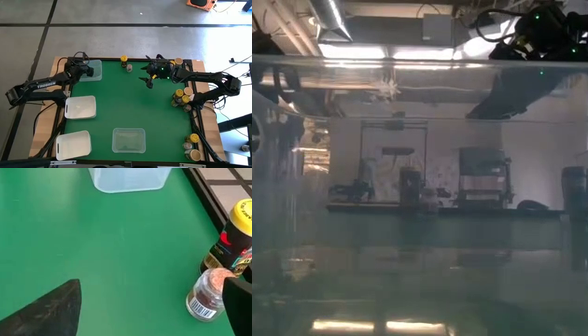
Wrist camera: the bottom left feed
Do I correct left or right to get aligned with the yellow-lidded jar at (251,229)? right
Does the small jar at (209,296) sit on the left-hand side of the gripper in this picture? No.
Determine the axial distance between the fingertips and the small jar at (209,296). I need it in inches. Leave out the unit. 5.2
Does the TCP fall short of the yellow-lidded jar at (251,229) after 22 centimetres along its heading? No.
